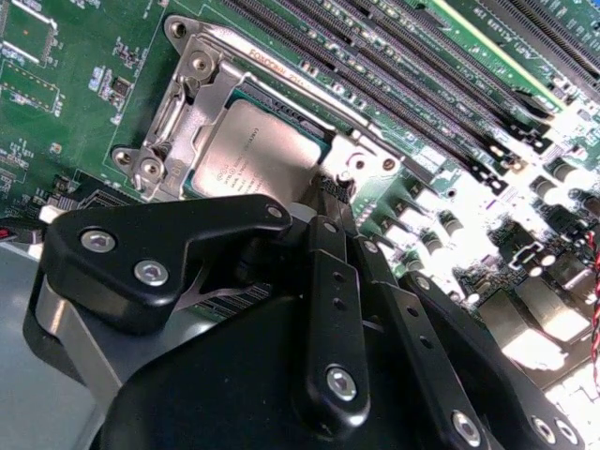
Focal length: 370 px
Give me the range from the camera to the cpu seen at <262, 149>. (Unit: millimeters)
About 143 millimeters
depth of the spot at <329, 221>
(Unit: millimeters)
About 124 millimeters
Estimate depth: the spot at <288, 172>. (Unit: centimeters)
About 14.7 centimeters
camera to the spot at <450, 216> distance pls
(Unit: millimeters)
About 166 millimeters
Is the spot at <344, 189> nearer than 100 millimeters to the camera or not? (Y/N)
N
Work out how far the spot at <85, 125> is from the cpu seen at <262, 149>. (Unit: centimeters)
About 7.1 centimeters
